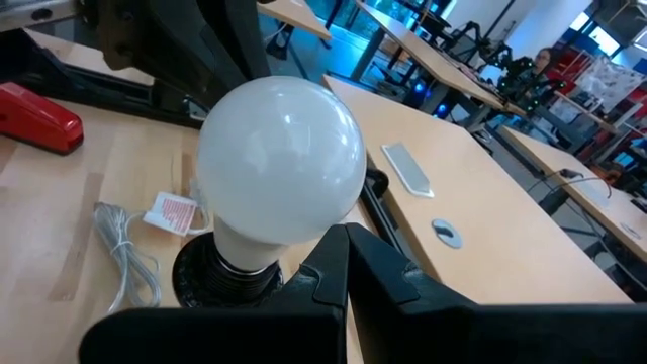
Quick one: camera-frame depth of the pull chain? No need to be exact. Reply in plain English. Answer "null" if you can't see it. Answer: null
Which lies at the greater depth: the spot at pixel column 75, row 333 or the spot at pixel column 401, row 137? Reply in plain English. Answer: In this photo, of the spot at pixel column 75, row 333 and the spot at pixel column 401, row 137, the more distant one is the spot at pixel column 401, row 137.
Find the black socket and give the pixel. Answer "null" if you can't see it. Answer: column 224, row 272
